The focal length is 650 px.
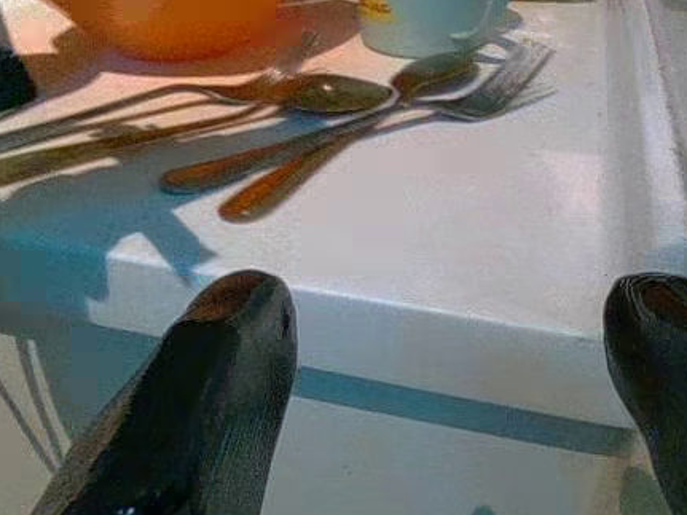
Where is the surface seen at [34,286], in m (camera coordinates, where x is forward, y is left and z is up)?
(0.241, 0.110, -0.010)

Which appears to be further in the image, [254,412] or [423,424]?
[423,424]

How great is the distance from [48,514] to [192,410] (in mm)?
15

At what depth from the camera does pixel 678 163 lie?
17.6cm

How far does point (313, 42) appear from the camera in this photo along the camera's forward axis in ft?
1.283

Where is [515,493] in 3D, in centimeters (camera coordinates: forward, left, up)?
(24.1, -6.5, -8.9)

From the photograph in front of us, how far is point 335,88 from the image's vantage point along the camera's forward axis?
0.316 m

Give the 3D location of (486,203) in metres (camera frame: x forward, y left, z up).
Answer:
(0.232, -0.053, 0.020)

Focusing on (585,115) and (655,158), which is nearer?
(655,158)

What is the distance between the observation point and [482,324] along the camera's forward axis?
183 millimetres

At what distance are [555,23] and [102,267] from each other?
326 mm

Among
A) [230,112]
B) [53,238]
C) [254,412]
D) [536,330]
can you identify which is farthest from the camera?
[230,112]

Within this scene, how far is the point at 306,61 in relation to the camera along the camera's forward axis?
0.362 meters

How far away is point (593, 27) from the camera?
392mm

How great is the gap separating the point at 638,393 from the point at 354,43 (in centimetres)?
33.4

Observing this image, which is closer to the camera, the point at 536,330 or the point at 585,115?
the point at 536,330

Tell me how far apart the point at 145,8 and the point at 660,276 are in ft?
0.988

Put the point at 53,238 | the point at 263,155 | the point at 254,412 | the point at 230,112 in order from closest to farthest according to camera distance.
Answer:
the point at 254,412, the point at 53,238, the point at 263,155, the point at 230,112

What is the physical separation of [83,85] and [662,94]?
27.8cm

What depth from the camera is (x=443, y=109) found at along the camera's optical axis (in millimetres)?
296

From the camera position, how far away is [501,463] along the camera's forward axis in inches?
9.16

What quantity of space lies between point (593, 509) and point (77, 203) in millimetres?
221

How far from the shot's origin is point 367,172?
10.01 inches
